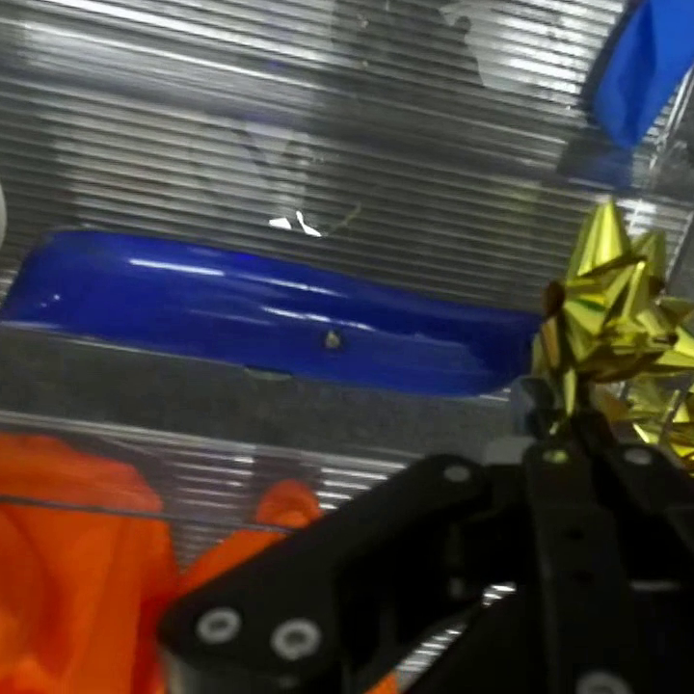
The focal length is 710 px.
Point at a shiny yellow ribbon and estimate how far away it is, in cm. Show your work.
Location: (615, 338)
Opposite edges: (557, 392), (684, 328)
Span in pixels = √((684 − 557)² + (392 − 328)²) = 142 px
Physical span ≈ 3.0 cm
Distance = focal length × physical span ÷ span in pixels = 710 × 3.0 ÷ 142 = 15.0 cm
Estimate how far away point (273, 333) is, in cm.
17.8
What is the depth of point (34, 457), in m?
0.159
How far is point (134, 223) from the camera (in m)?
0.211
